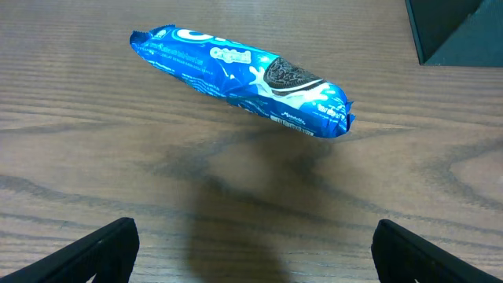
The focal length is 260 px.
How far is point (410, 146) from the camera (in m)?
0.21
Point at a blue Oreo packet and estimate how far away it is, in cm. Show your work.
Location: (244, 75)
Edges: (133, 31), (354, 119)
Span in pixels = sqrt((354 - 133)**2 + (119 - 31)**2) = 238 px
Real span ~ 18.4 cm
Depth = focal length * real span / span in pixels = 260 * 18.4 / 238 = 20.1 cm
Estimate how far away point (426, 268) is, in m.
0.07
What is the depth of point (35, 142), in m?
0.21
